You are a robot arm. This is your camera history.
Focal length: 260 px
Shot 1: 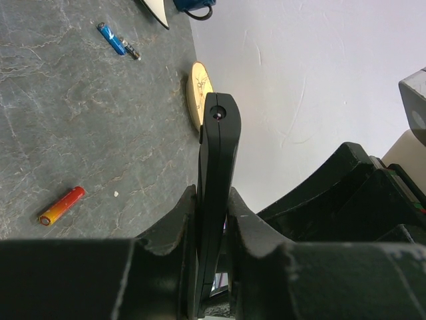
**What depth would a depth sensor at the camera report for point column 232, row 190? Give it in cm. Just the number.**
13.8

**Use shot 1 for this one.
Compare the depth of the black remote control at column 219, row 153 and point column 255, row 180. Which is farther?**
point column 255, row 180

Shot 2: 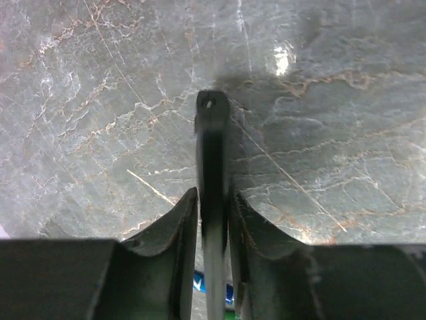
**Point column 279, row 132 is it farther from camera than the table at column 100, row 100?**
Nope.

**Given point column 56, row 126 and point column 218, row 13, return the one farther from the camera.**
point column 56, row 126

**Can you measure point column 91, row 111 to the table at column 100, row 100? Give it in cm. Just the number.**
1.4

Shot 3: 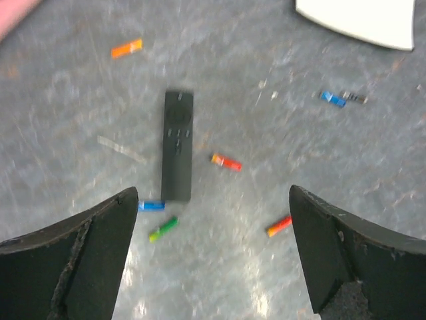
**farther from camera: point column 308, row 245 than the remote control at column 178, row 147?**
Nope.

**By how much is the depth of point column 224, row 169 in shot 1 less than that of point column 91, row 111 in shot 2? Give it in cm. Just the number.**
7.6

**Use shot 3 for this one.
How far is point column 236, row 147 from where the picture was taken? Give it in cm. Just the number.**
37.1

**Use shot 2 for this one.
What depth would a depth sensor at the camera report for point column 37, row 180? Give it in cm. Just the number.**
26.5

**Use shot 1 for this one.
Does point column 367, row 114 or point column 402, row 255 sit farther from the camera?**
point column 367, row 114

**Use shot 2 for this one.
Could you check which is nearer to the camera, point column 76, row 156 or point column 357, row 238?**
point column 357, row 238

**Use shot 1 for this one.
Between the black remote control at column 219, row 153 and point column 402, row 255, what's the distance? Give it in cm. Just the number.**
6.7

